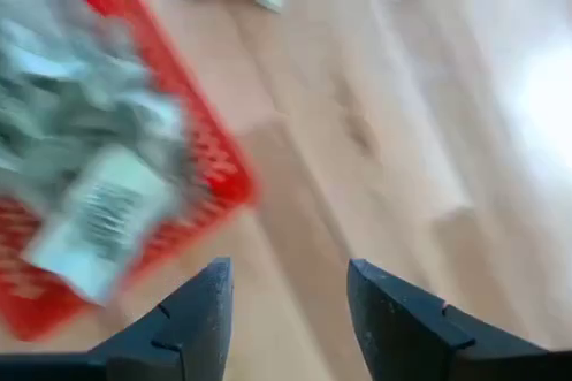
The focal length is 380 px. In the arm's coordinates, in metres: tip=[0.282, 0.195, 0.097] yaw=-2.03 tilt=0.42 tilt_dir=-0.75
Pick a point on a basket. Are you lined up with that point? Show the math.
Basket: pixel (22, 197)
Going straight down, the gripper lands at: (255, 247)
Error right in the image ≈ -0.107 m
Error up in the image ≈ 0.025 m
Image right, in the arm's axes = (cos(yaw), sin(yaw)) = (cos(-2.03), sin(-2.03)) = (-0.443, -0.896)
Image up, in the arm's axes = (-sin(yaw), cos(yaw)) = (0.896, -0.443)
Move = error right * image right + error up * image up = -0.107 * (-0.443, -0.896) + 0.025 * (0.896, -0.443) = (0.070, 0.085) m
Goal = tip + move = (0.282, 0.195) + (0.070, 0.085) = (0.352, 0.280) m
Distance to move = sqrt(0.070^2 + 0.085^2) = 0.110 m
Lined up (within 0.02 m)? 0.110 >= 0.02, so no
